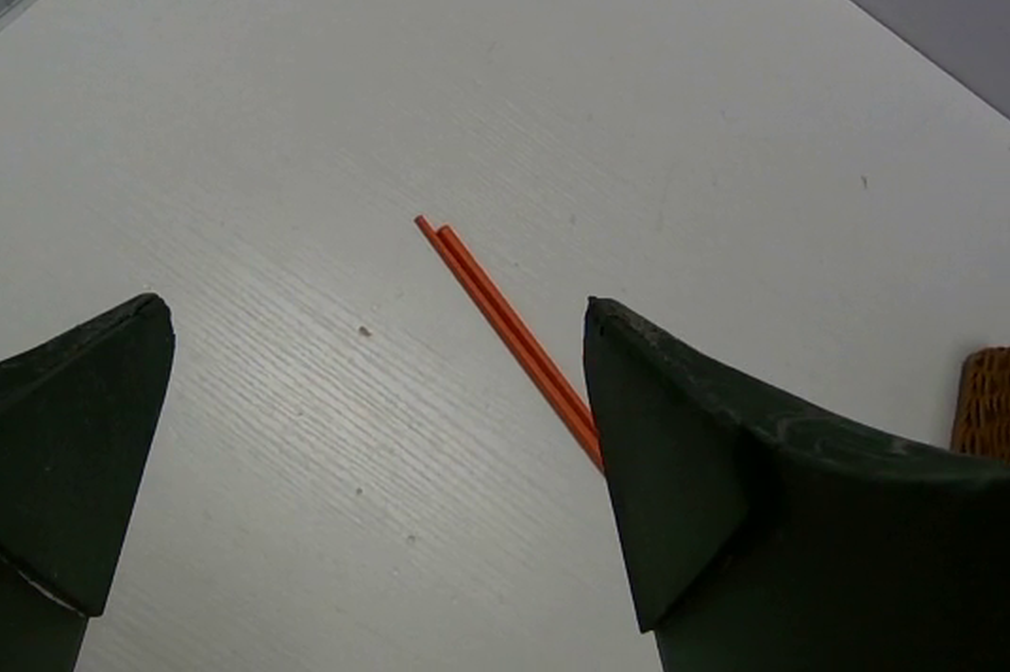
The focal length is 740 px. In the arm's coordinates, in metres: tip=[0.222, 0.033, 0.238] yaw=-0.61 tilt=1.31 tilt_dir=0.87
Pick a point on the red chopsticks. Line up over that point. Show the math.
Red chopsticks: pixel (506, 333)
Spot straight below the gripper: (232, 450)
Error right in the image ≈ 0.144 m
Error up in the image ≈ 0.069 m
Image right, in the arm's axes = (cos(yaw), sin(yaw)) = (cos(-0.61), sin(-0.61)) = (0.820, -0.573)
Image up, in the arm's axes = (-sin(yaw), cos(yaw)) = (0.573, 0.820)
Move = error right × image right + error up × image up = 0.144 × (0.820, -0.573) + 0.069 × (0.573, 0.820) = (0.158, -0.026) m
New position = tip + move = (0.222, 0.033) + (0.158, -0.026) = (0.380, 0.007) m
Length of the move = √(0.158² + (-0.026)²) = 0.160 m
Lined up to begin with (within 0.02 m)? 0.160 ≥ 0.02, so no
